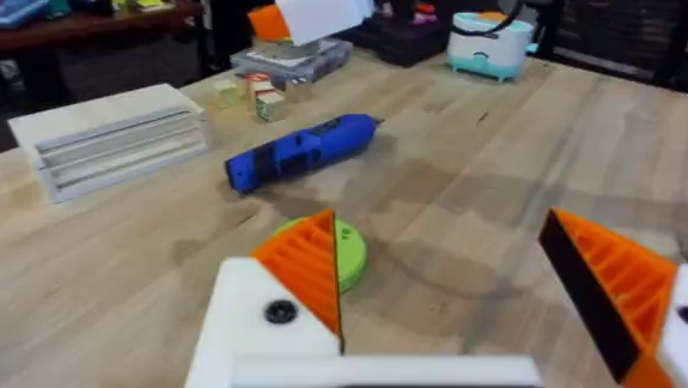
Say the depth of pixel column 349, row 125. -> It's 529mm away.
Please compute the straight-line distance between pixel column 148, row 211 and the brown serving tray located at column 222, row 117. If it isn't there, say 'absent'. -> absent
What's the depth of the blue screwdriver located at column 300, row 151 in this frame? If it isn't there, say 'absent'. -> It's roughly 498mm from the lens.
